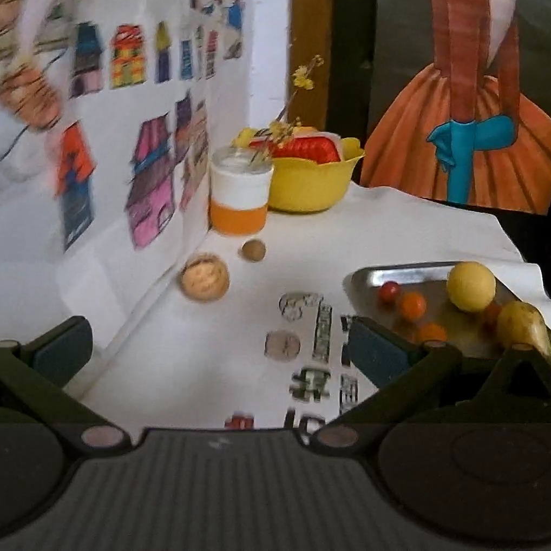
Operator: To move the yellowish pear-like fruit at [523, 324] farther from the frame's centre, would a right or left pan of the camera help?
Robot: left
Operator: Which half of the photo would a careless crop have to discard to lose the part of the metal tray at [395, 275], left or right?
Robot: right
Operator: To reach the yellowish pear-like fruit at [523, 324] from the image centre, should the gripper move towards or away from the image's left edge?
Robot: away from
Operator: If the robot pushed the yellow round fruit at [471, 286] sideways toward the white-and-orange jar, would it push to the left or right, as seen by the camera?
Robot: left
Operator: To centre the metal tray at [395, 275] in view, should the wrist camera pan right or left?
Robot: right
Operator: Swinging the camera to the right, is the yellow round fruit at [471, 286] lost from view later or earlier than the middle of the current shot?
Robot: later
